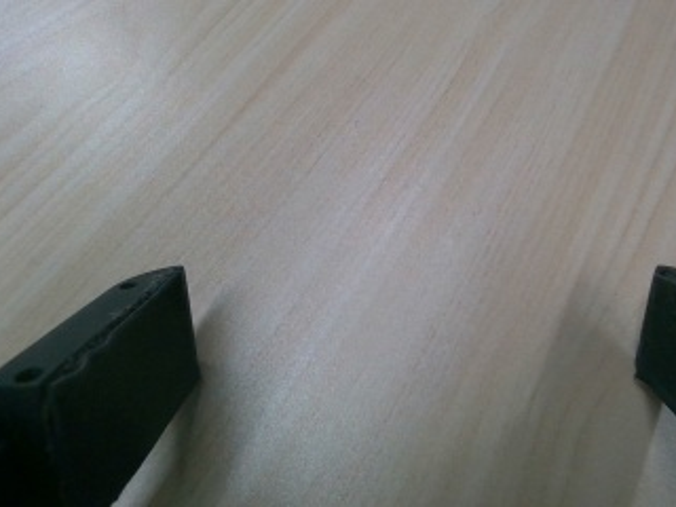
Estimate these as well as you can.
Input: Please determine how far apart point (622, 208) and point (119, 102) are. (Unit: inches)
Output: 5.5
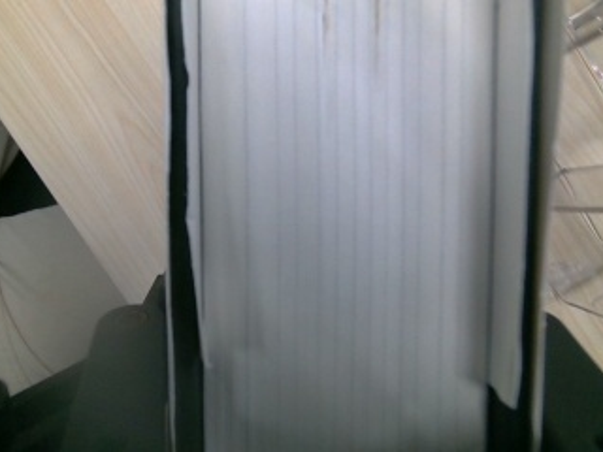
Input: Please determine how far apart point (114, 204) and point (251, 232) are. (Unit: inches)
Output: 9.8
